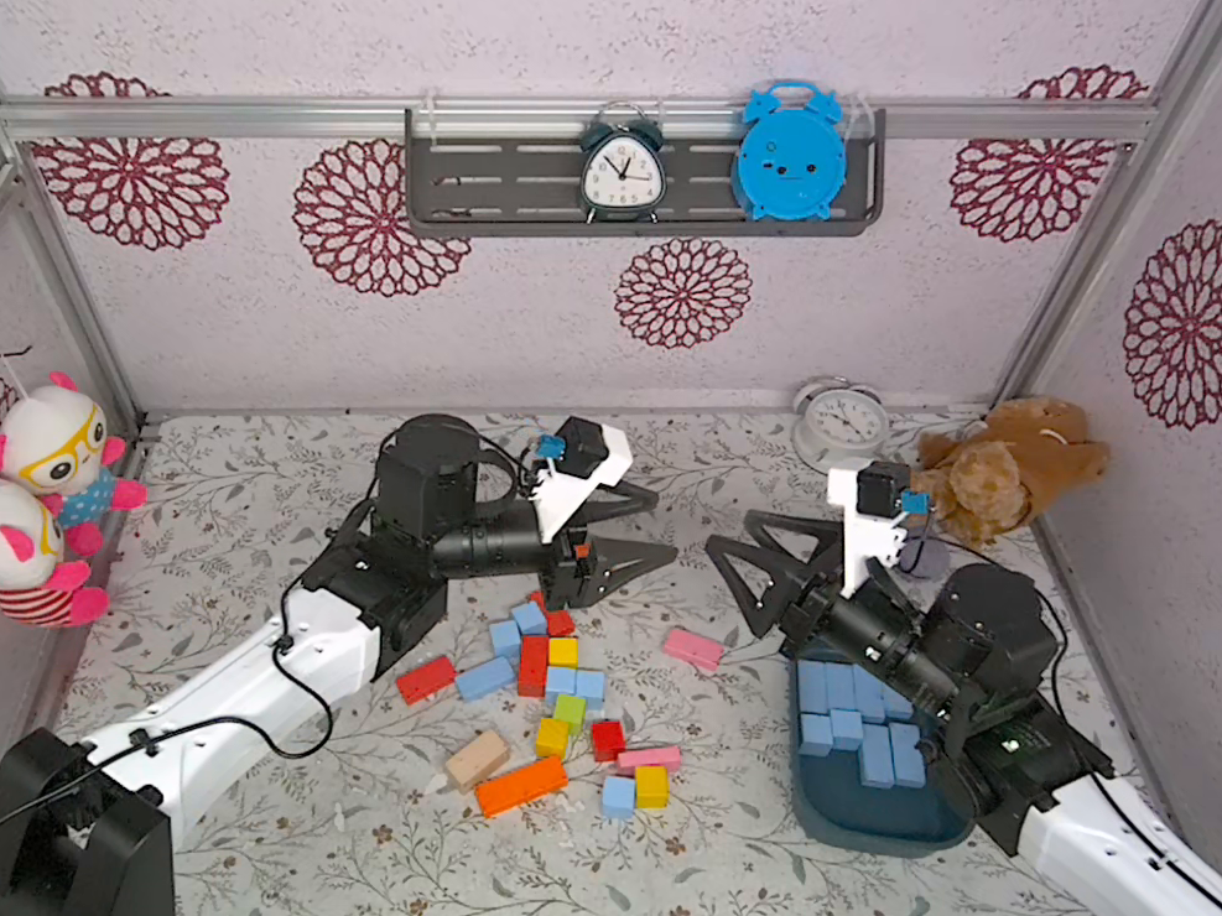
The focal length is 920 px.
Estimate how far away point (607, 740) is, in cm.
93.2
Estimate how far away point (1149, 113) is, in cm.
94.4
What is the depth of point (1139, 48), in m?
0.916
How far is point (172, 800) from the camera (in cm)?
45.4
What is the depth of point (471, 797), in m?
0.901
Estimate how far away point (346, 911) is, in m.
0.839
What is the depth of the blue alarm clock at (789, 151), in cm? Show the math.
Edge pixels: (789, 82), (789, 220)
True size ≈ 14.3 cm
Size in pixels = 220 − 82 = 138 px
Distance = focal length × true size / size in pixels = 920 × 14.3 / 138 = 95.3 cm
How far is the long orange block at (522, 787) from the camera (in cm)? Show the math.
Edge pixels: (479, 804), (564, 770)
True size ≈ 9.1 cm
Size in pixels = √((564 − 479)² + (804 − 770)²) = 92 px
Distance = focal length × true size / size in pixels = 920 × 9.1 / 92 = 91.0 cm
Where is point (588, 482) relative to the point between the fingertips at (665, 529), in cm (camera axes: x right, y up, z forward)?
-6.5, 3.5, -8.6
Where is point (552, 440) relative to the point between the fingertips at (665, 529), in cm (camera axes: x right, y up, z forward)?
-9.0, 6.2, -10.0
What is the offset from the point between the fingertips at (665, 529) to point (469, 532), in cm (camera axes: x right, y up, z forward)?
-14.8, -0.1, -5.6
